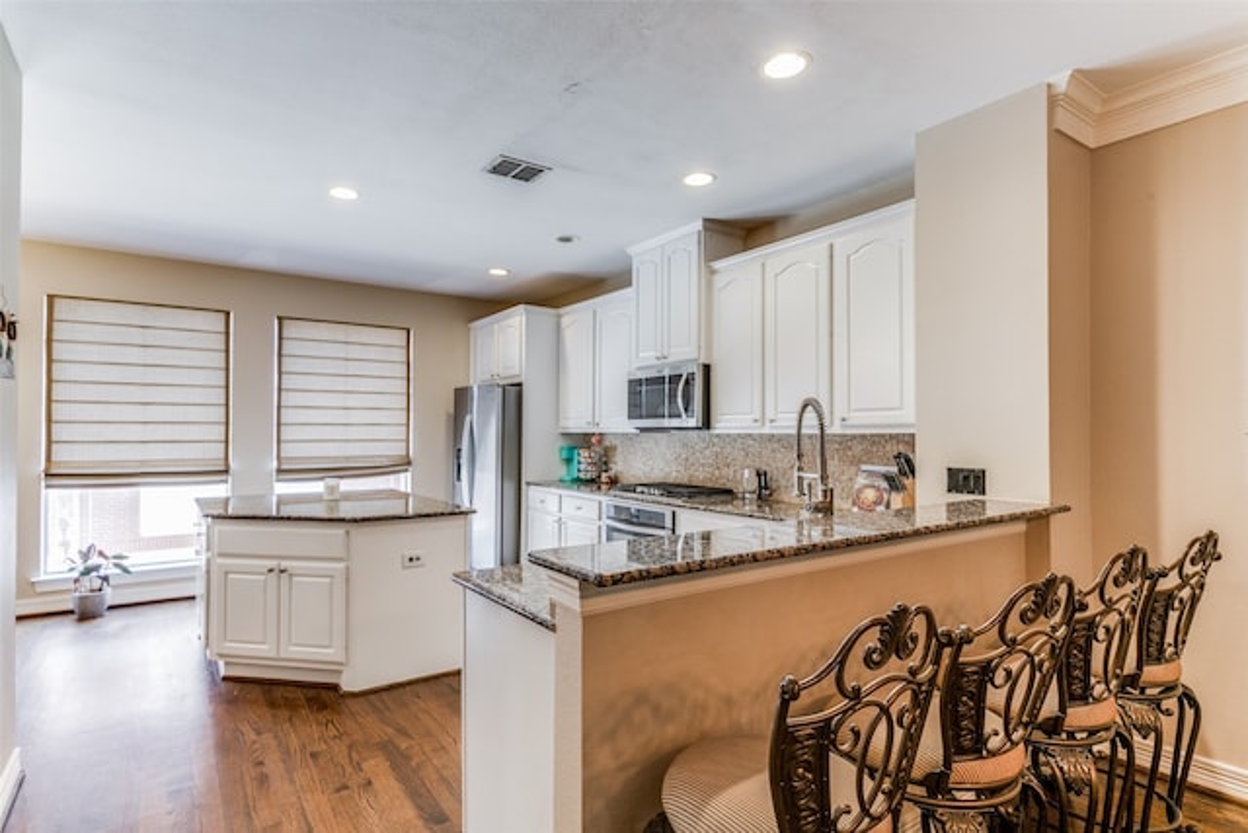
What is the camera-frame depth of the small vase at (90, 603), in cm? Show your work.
Opposite edges: (72, 604), (108, 604)
True size across the view ≈ 24.9 cm
Apparent size = 108 - 72 = 36 px
Focal length ≈ 670 px
Depth = focal length * true size / apparent size = 670 * 24.9 / 36 = 463.4 cm
